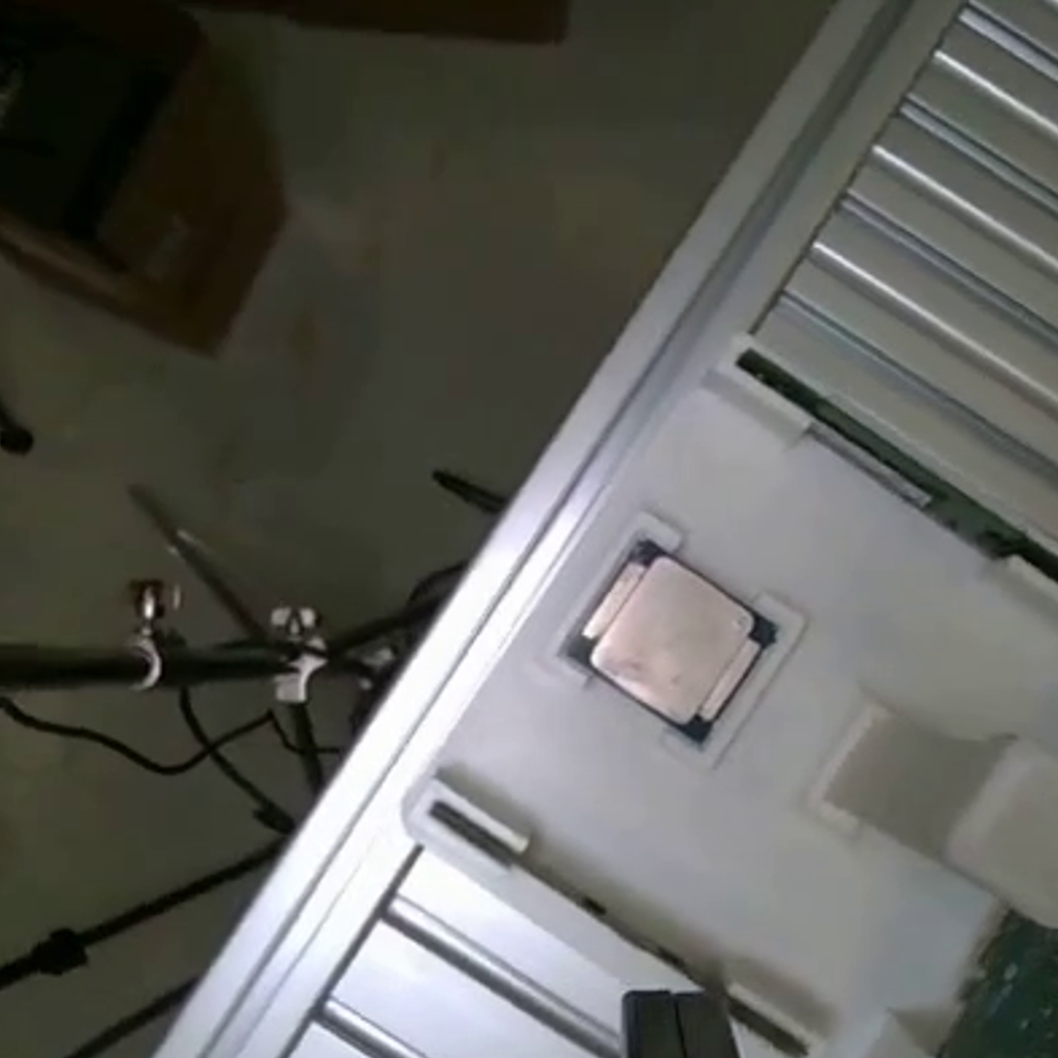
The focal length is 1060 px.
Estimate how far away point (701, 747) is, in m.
0.33
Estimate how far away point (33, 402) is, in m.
1.23
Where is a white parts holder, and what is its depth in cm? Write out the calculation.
Pixel: (994, 808)
Edge pixels: (947, 866), (1011, 735)
Size in the image = √((1011 - 947)² + (866 - 735)²) = 146 px
Actual size ≈ 2.8 cm
Depth = focal length × actual size / size in the image = 1060 × 2.8 / 146 = 20.3 cm
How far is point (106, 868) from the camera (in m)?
1.19
